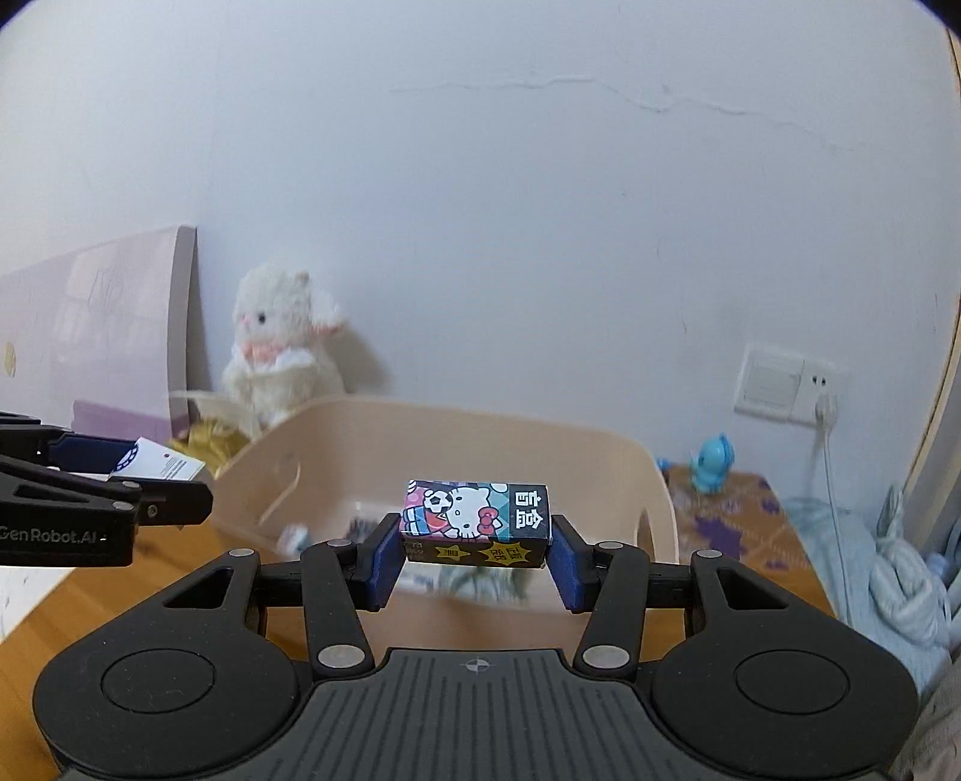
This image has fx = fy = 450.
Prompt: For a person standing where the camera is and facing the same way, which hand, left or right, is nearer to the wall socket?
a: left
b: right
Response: b

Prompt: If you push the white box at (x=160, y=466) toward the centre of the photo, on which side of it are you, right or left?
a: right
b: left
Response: b

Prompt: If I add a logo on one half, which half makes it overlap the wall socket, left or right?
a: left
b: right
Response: b

